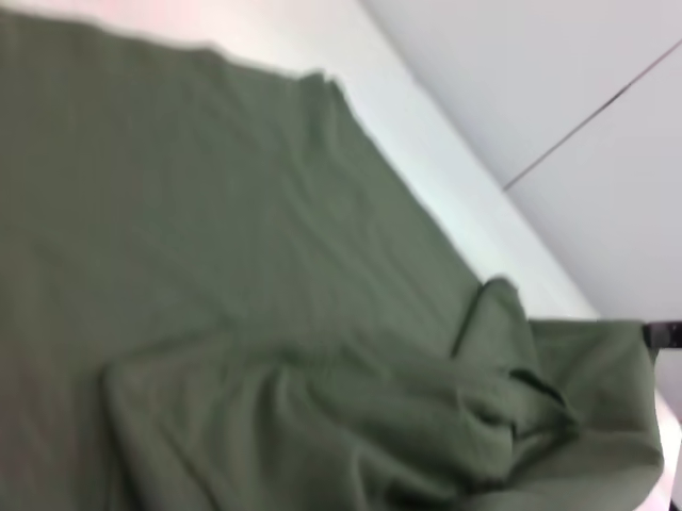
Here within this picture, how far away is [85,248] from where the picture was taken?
0.913 ft

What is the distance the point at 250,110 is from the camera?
0.476m

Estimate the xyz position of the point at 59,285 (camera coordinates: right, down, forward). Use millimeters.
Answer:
(-108, 10, 257)

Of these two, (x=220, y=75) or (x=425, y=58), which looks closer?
(x=220, y=75)

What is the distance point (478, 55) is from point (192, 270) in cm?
78.8

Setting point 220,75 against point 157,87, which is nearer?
point 157,87

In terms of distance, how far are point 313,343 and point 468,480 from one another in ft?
0.414

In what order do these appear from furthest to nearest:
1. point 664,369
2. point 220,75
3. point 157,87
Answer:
point 664,369, point 220,75, point 157,87

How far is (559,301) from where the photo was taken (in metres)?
0.761

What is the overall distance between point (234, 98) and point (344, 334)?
0.199 metres

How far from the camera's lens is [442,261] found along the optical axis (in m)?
0.564

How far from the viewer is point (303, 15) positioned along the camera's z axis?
0.725 meters

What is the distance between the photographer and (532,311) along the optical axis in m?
0.673

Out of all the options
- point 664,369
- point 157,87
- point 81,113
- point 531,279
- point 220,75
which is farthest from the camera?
point 664,369

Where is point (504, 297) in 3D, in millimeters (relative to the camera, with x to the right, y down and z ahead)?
(155, 34, 590)

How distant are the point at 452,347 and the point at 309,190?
0.156 m

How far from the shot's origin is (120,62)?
390mm

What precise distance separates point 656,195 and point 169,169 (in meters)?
0.741

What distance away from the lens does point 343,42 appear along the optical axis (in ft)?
2.550

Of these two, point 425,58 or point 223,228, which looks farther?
point 425,58

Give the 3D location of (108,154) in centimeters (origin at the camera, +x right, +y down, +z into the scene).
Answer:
(-11.3, -5.3, 32.8)

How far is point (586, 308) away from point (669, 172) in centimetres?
22.1

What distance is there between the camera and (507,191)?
977 millimetres
